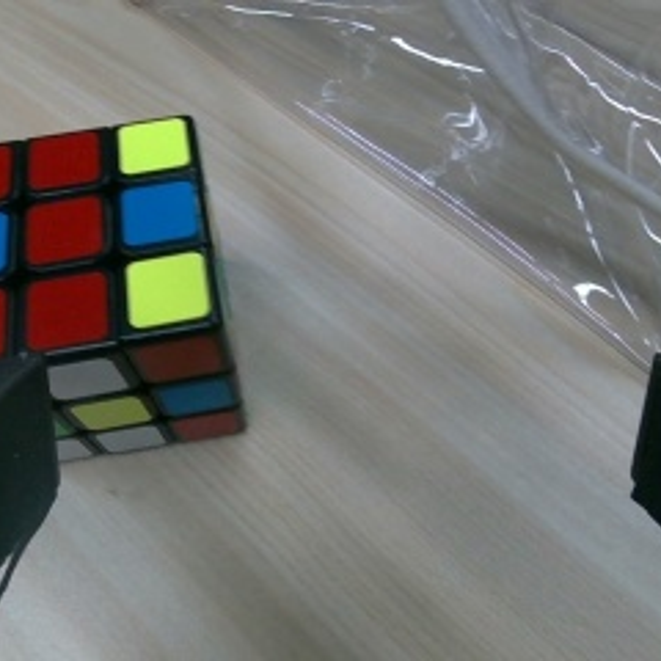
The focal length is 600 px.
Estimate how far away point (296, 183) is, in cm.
19.6
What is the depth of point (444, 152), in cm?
20.0
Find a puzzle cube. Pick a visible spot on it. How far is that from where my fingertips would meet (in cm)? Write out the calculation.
Where the fingertips would meet: pixel (335, 365), depth ~ 11.2 cm
Puzzle cube: pixel (72, 279), depth ~ 11.2 cm
Forward = object depth - fingertip depth = 11.2 - 11.2 = 0.0 cm
Right of the fingertips ~ -4.9 cm
Down from the fingertips ~ -1.6 cm
Total distance = sqrt(forward**2 + right**2 + down**2) = sqrt(0.0**2 + (-4.9)**2 + (-1.6)**2) = 5.2 cm
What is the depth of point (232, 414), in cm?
14.3
